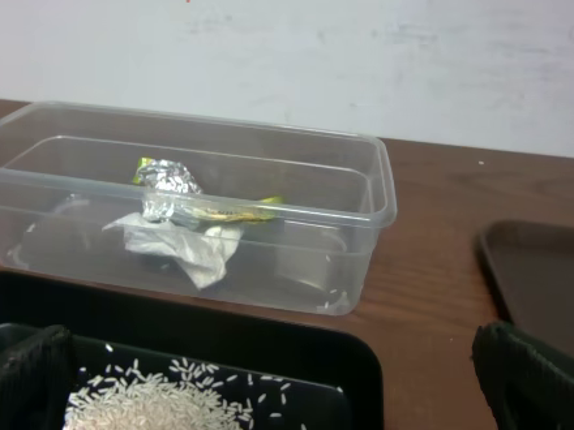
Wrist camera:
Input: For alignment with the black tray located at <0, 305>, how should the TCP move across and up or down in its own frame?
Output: left 18.9 cm, down 12.2 cm
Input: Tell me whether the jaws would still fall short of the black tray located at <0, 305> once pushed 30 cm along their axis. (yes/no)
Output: no
